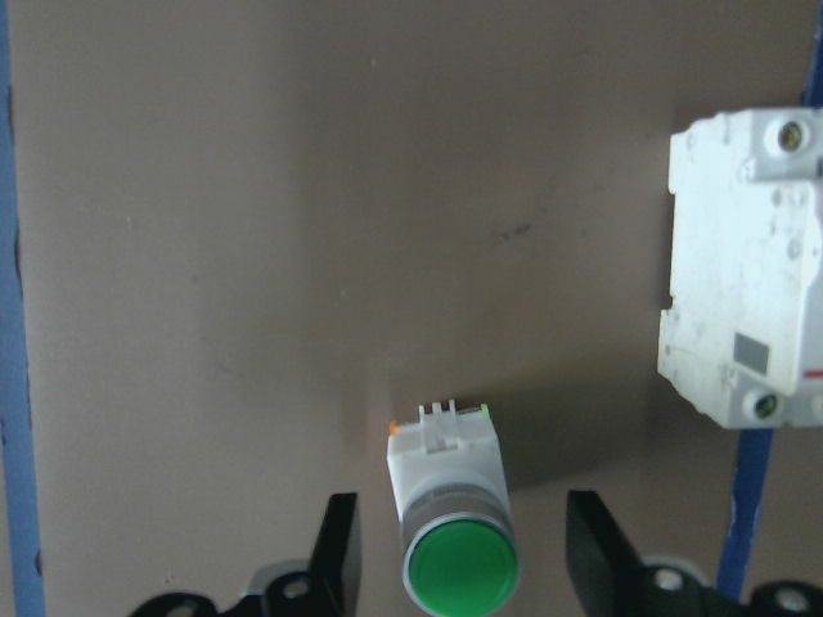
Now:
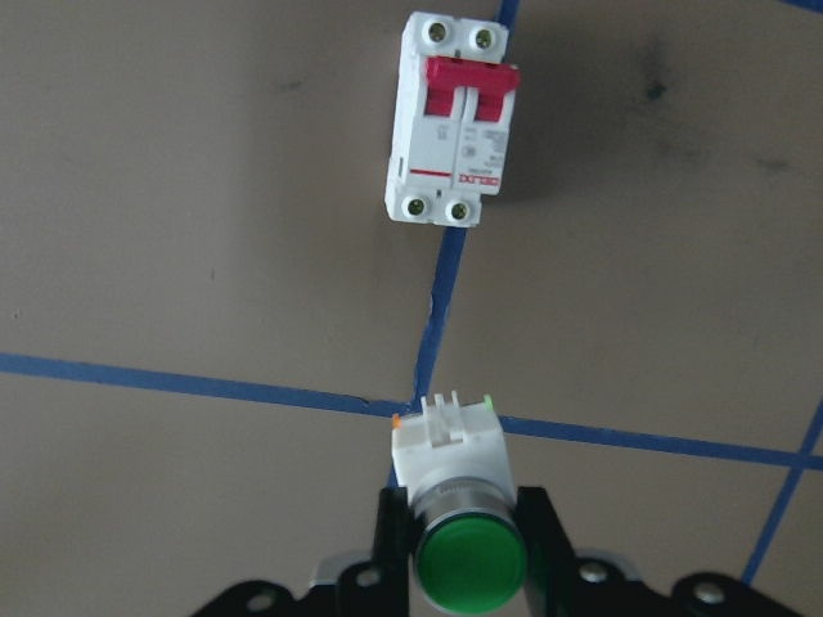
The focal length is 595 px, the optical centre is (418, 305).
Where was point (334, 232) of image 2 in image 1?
[588, 421]
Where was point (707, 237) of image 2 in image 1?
out of view
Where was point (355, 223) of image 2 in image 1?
[617, 405]
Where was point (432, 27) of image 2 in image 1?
[784, 130]
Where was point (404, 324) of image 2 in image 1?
[694, 537]
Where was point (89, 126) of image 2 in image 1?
[250, 324]
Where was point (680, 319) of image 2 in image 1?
out of view
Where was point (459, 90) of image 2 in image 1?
out of view
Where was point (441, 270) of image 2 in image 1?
[746, 456]
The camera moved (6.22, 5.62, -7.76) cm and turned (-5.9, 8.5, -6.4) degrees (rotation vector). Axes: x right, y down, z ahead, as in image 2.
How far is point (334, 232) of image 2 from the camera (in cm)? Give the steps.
Same point in image 1: (588, 421)
Lens distortion: small
Corrected for the turn = (588, 421) rotated by (5.9, -8.5, 6.4) degrees = (484, 369)
Disparity in x = 484 − 334 = 150 px
Pixels from centre = 484 − 418 = 66 px
Depth = (focal length × move right − pixels from centre × move ahead) ÷ disparity = (595 × 6.22 − 66 × (-7.76)) ÷ 150 = (3700.9 − (-512.16)) ÷ 150 = 4213.06 ÷ 150 = 28.1 cm
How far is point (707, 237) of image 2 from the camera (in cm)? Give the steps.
Same point in image 1: out of view, so can't triangulate
Depth by eye ≈ 30.5 cm
